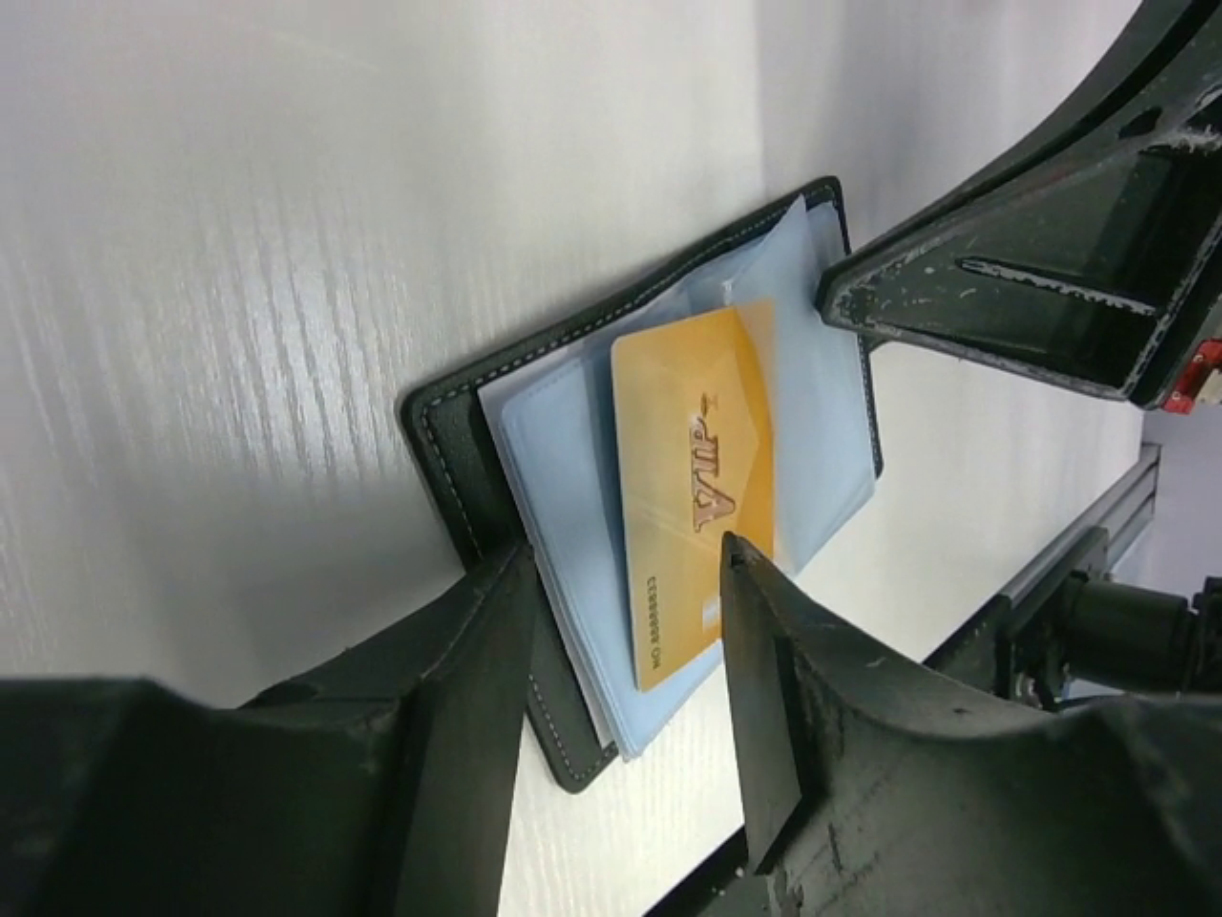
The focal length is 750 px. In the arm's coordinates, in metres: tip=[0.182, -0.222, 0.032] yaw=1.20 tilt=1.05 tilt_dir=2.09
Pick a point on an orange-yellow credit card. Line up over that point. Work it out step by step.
Orange-yellow credit card: at (694, 421)
Spot straight below the gripper: (569, 542)
Error right in the picture ≈ 0.031 m
Error up in the picture ≈ 0.025 m
Picture right, in the arm's axes = (cos(yaw), sin(yaw)) = (cos(1.20), sin(1.20)) = (0.362, 0.932)
Picture up, in the arm's axes = (-sin(yaw), cos(yaw)) = (-0.932, 0.362)
Move = error right * picture right + error up * picture up = 0.031 * (0.362, 0.932) + 0.025 * (-0.932, 0.362) = (-0.012, 0.038) m
Goal = tip + move = (0.182, -0.222) + (-0.012, 0.038) = (0.170, -0.184) m
Distance to move = sqrt((-0.012)^2 + 0.038^2) = 0.040 m
Lined up before the move (within 0.02 m)? 0.040 >= 0.02, so no
